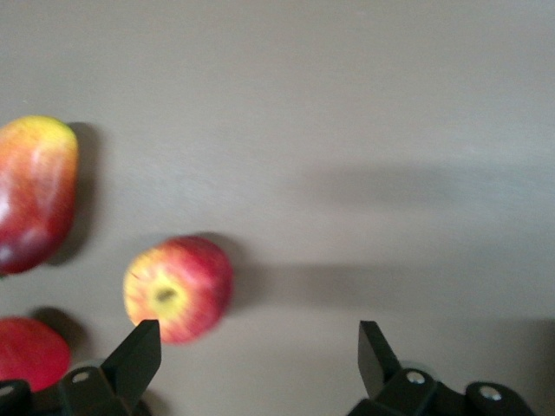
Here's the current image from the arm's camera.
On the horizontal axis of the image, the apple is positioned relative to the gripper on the left.
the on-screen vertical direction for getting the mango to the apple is down
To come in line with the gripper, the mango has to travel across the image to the right.
